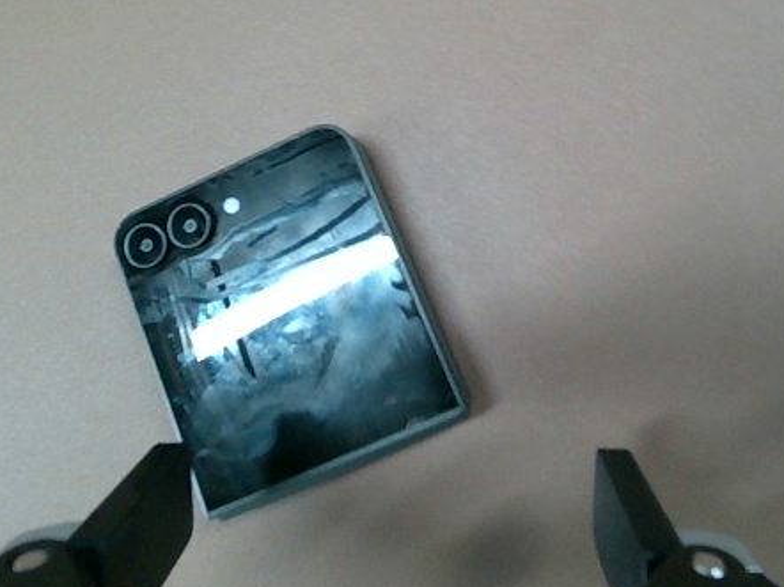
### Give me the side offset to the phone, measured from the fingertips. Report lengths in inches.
1in left, roughly.

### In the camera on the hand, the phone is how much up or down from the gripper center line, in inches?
1in up in the wrist view.

